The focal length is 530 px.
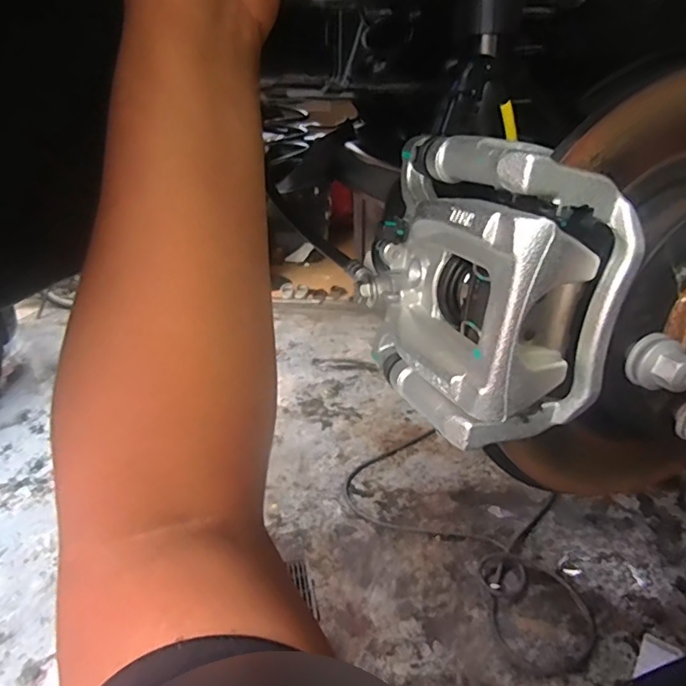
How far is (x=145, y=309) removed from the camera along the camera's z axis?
9.15 inches

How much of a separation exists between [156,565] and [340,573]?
192.2 centimetres

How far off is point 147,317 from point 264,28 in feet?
0.481

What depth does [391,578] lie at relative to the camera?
1.963 m

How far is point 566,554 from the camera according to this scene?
1.997m

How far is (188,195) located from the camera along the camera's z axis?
23.3 cm

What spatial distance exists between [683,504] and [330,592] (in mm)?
1536

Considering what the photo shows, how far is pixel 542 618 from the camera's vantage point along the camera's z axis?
5.823ft

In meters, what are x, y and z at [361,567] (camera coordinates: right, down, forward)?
(0.070, 0.836, 1.991)

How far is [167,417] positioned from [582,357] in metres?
0.204

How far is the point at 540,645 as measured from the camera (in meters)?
1.659

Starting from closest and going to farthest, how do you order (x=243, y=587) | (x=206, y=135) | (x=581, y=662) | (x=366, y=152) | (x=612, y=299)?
(x=243, y=587) → (x=206, y=135) → (x=612, y=299) → (x=366, y=152) → (x=581, y=662)

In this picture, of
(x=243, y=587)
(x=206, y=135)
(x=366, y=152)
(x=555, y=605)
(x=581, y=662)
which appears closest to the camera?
(x=243, y=587)

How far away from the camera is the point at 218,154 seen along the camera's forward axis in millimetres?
240

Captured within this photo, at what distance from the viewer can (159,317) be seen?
0.765 ft

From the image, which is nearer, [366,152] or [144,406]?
[144,406]

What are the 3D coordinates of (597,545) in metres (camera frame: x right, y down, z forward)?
(0.971, 0.770, 2.039)

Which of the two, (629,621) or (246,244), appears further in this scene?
(629,621)

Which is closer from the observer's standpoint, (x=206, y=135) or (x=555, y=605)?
(x=206, y=135)

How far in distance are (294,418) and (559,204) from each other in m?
2.729

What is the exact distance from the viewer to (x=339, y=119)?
1.464 meters

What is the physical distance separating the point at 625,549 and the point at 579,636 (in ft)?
1.640

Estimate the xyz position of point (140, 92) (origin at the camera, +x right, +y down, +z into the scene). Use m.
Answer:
(-0.085, -0.105, 0.224)
